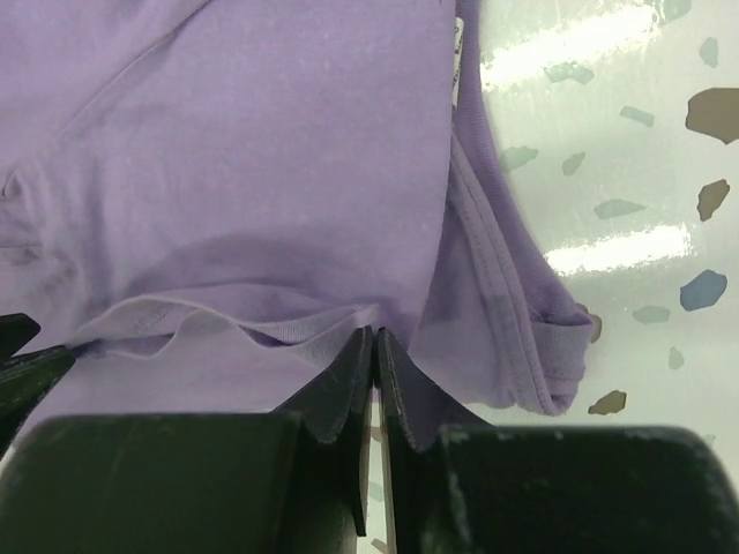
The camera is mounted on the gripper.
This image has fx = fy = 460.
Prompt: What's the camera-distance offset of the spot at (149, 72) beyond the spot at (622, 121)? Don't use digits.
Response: three centimetres

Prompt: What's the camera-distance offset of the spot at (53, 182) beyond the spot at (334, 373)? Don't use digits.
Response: ten centimetres

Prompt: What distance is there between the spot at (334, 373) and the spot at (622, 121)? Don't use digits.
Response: twelve centimetres

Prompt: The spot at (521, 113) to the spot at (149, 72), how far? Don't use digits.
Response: fourteen centimetres

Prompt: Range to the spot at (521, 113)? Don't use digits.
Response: fifteen centimetres

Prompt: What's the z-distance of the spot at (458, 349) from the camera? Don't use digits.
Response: seventeen centimetres

